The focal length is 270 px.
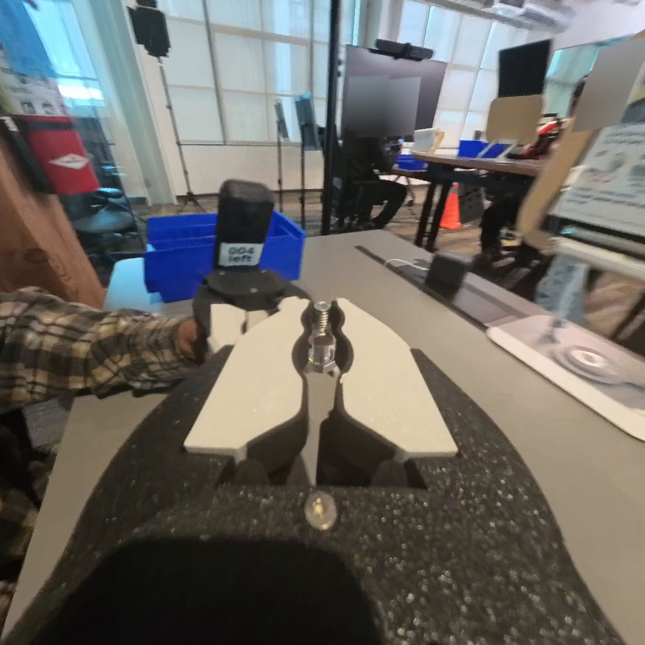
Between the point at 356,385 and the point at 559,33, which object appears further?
the point at 559,33

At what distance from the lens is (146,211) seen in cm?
369.8

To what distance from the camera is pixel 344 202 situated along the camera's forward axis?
2.438m

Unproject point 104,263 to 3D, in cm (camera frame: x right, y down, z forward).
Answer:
(-166.5, -45.1, 207.1)

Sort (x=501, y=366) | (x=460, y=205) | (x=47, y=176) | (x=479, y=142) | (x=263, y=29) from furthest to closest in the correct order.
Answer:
(x=263, y=29) > (x=460, y=205) > (x=479, y=142) > (x=47, y=176) > (x=501, y=366)

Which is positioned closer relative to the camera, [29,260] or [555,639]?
[555,639]

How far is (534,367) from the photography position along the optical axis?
388 mm

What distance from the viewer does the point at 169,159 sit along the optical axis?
157.03 inches

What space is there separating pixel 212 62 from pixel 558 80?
591.5cm

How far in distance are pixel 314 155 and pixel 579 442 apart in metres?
5.650

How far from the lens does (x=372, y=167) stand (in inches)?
93.46

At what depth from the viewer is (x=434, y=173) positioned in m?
2.012

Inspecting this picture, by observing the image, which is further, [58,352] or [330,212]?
[330,212]

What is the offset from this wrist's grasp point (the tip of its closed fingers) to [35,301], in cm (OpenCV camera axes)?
(-34.2, -1.6, 17.9)

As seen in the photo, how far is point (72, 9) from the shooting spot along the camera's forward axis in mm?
2940

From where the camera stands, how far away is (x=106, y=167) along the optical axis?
260.9 cm

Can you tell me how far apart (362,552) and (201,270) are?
0.508 meters

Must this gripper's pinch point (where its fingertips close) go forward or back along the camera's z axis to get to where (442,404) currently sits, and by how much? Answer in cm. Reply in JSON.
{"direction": "back", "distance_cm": 6.9}

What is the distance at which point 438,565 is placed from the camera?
0.140 ft

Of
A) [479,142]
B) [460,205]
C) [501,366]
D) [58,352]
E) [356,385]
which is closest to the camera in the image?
[356,385]

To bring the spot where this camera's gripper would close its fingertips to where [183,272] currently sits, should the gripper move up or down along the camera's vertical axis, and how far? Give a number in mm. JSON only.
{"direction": "up", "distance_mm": 77}

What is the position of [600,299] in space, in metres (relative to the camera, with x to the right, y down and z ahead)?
(2.131, -0.176, 2.072)

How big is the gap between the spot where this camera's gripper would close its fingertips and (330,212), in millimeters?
1383

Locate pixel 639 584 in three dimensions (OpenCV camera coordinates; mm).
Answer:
(239, 198, 205)

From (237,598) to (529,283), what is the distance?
228.3cm

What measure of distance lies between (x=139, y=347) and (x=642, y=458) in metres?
0.558

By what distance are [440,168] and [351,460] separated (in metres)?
2.384
